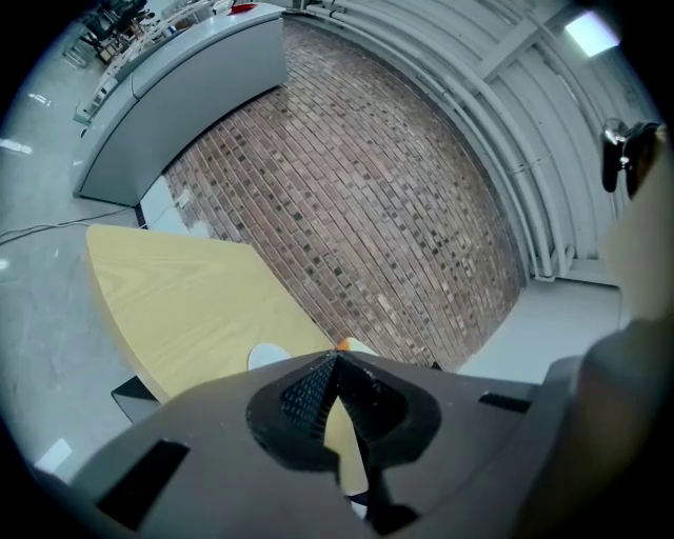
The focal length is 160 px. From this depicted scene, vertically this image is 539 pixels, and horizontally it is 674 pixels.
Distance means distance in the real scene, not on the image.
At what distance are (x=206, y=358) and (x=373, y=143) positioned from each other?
1.276 metres

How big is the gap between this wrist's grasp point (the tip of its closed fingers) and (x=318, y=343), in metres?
0.552

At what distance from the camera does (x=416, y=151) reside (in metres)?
0.914

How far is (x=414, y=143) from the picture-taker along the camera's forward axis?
90.9 centimetres

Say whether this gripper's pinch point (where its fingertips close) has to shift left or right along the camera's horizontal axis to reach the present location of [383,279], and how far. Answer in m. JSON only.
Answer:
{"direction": "right", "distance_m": 0.272}

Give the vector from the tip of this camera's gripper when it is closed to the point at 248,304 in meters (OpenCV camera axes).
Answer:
(-0.235, 0.034, 0.256)

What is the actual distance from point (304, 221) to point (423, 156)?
0.980m

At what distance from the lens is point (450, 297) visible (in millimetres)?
1008

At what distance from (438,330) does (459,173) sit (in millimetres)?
1237

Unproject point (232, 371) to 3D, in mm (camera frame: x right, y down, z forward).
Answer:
(-163, 156, 194)

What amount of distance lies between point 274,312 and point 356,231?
2.124ft

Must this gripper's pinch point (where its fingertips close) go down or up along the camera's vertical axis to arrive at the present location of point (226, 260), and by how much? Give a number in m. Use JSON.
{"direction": "up", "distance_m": 0.082}

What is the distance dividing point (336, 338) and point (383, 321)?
318 mm

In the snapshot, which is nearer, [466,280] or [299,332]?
[299,332]

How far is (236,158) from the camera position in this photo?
801mm

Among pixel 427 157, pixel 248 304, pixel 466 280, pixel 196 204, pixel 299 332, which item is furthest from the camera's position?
pixel 466 280

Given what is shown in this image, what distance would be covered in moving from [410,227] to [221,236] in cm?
117.3

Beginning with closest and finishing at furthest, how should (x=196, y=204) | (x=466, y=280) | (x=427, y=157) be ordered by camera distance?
(x=196, y=204)
(x=427, y=157)
(x=466, y=280)

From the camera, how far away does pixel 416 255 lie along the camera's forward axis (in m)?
0.957

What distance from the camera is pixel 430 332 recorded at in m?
1.011

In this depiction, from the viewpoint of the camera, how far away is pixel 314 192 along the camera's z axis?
0.869 m

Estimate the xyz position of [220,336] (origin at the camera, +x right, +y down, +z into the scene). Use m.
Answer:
(-0.199, 0.112, 0.223)

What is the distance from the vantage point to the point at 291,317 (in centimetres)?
55.2

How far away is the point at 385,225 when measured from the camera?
0.924 metres

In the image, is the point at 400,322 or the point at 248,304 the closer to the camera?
the point at 248,304

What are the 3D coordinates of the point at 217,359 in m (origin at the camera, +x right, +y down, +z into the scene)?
(-0.181, 0.134, 0.186)

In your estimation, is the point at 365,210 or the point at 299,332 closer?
the point at 299,332
